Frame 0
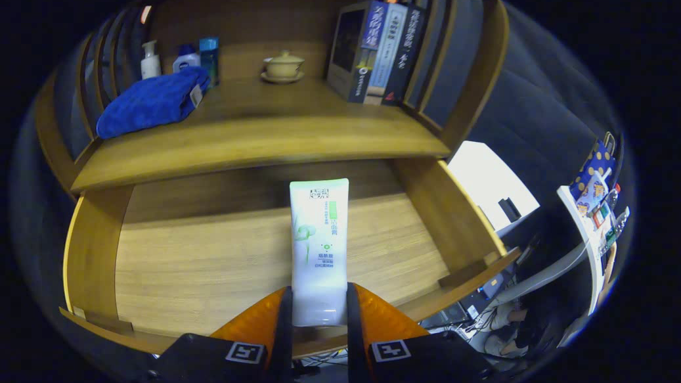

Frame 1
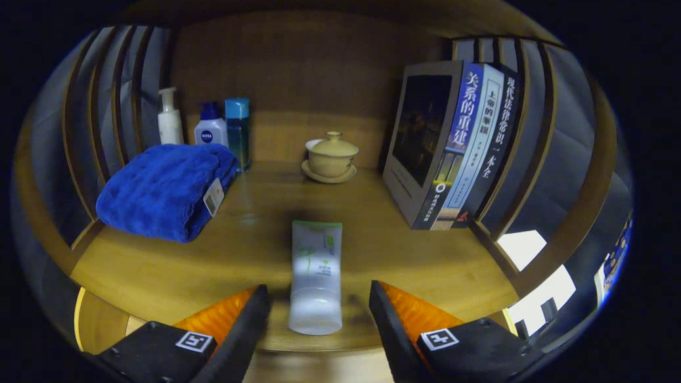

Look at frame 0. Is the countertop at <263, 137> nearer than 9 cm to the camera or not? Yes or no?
no
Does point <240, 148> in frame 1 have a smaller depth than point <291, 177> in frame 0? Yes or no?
yes
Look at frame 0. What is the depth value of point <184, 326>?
14.2 cm
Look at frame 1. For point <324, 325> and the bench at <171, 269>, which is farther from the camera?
the bench at <171, 269>
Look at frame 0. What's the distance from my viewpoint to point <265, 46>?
35.4 cm
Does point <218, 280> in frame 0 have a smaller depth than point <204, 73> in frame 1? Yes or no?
yes
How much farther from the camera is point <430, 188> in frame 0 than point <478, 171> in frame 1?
10.0 cm
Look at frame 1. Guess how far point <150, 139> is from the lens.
24.1 cm
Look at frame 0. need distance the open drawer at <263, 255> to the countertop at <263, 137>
16.9 cm
